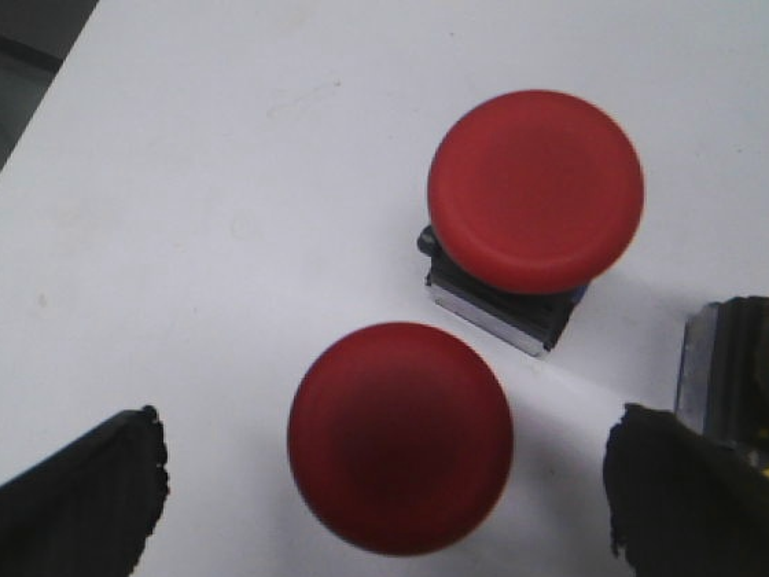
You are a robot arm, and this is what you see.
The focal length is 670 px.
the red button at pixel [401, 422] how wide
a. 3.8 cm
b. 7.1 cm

a

